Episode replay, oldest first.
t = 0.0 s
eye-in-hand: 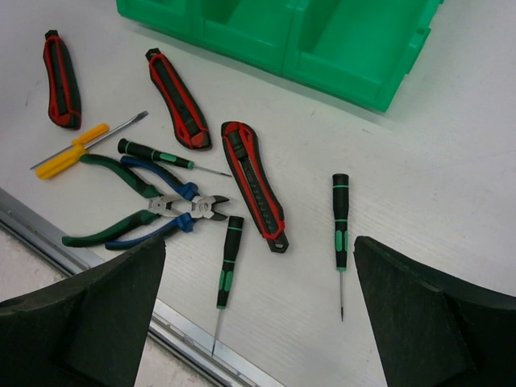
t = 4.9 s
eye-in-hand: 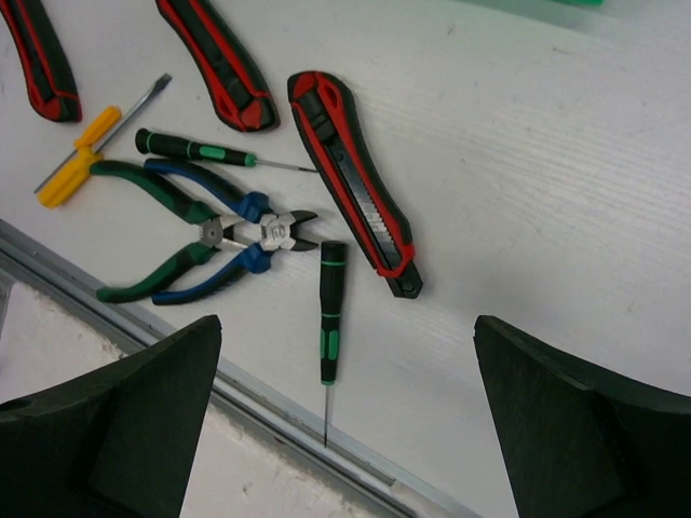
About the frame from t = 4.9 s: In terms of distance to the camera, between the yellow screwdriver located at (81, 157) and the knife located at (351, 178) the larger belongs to the yellow screwdriver.
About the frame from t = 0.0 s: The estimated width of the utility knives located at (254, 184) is 32 mm.
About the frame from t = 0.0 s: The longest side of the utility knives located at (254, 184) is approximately 155 mm.
